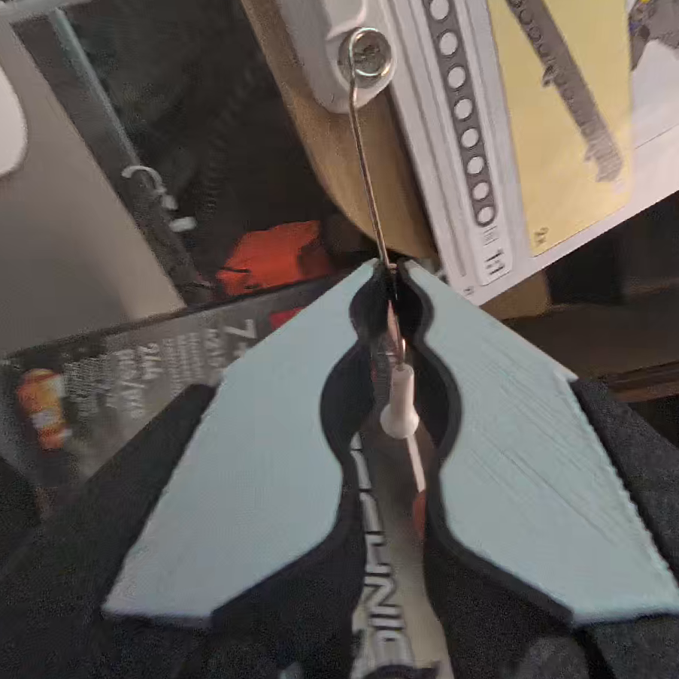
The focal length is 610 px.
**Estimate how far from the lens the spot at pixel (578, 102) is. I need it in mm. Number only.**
155

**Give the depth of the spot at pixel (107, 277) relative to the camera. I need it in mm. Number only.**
302

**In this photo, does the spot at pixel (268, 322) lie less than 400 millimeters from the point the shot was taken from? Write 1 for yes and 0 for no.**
1

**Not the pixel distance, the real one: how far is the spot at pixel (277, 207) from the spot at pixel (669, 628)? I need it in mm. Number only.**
2180

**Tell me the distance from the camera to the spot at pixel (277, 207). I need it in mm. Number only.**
2168

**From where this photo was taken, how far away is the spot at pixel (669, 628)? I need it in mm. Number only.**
60

